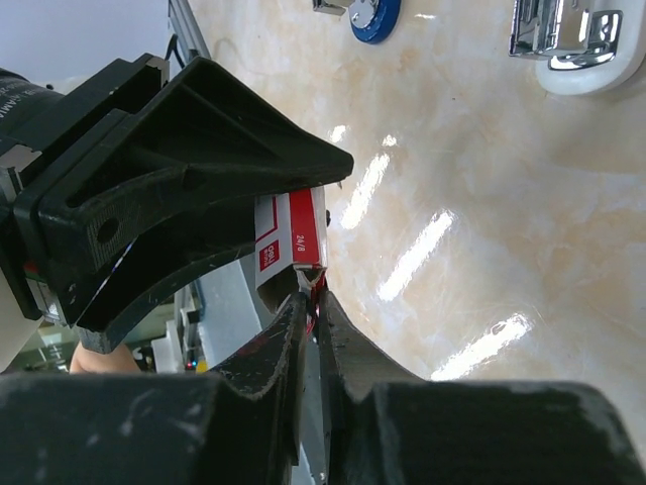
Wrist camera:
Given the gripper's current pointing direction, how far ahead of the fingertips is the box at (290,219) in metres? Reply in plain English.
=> The box lies ahead of the gripper tips, along the gripper axis, by 0.025 meters.
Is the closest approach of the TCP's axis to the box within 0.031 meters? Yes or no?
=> Yes.
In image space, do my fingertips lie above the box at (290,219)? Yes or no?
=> No.
